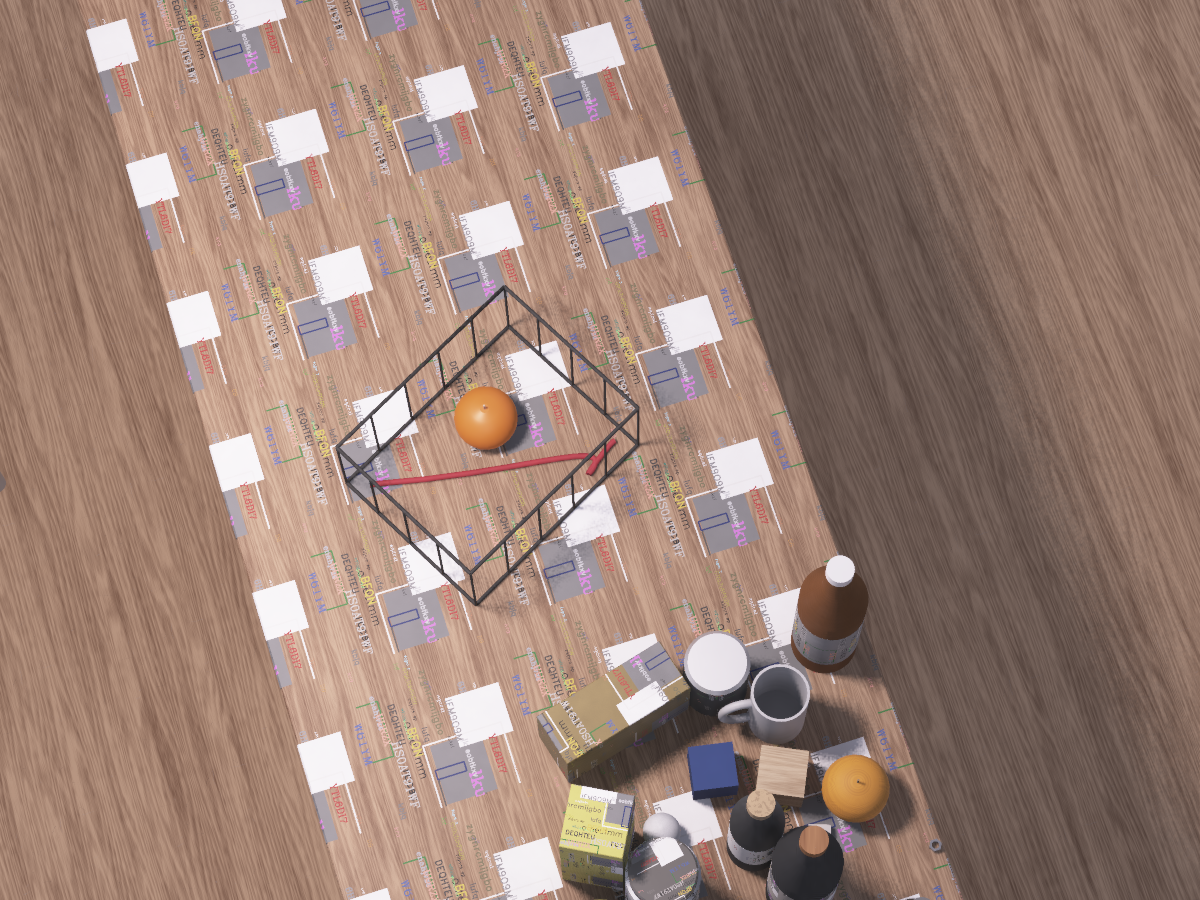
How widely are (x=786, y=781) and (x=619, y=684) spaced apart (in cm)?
21.6

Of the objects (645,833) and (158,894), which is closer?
(645,833)

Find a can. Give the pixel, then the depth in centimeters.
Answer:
(716, 671), 345.9 centimeters

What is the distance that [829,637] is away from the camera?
3.418 meters

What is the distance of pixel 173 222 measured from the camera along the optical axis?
3751 millimetres

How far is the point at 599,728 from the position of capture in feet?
11.323

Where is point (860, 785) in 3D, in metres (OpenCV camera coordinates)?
(0.289, 0.372, 3.458)

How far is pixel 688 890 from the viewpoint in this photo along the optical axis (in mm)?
3346

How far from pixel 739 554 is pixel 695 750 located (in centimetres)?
25.4

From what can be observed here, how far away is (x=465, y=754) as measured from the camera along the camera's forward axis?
11.629 feet

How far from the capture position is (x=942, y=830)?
437.8cm

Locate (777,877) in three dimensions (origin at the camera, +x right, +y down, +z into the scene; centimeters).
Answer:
(18.8, 45.4, 331.0)

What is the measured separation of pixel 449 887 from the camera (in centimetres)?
349.7

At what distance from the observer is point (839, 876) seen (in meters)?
3.308

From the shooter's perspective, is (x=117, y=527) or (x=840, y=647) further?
(x=117, y=527)

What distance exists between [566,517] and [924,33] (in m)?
1.442

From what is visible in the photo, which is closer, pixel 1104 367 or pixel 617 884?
pixel 617 884

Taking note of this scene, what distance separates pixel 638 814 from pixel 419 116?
2.953 feet
